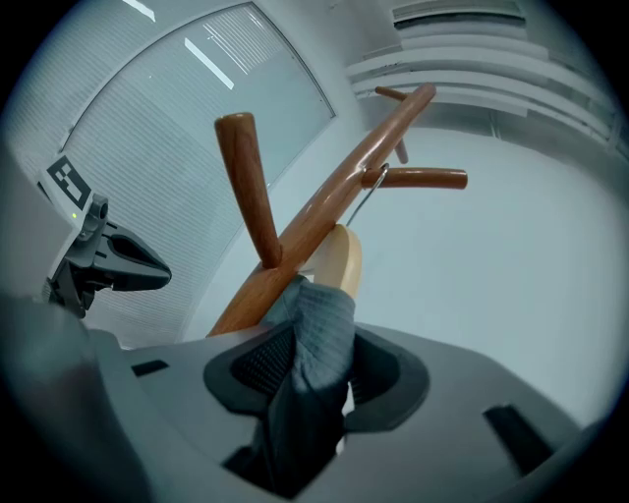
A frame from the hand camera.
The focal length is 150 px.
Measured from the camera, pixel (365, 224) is 66.4 cm away.
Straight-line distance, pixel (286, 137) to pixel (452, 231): 92.5 cm.
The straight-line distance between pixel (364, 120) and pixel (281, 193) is 93.8 cm.
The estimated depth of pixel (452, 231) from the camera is 43.3 cm.
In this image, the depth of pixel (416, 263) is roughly 46.9 cm.
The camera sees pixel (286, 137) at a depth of 72.0 cm.
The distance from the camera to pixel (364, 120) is 96.3 cm.
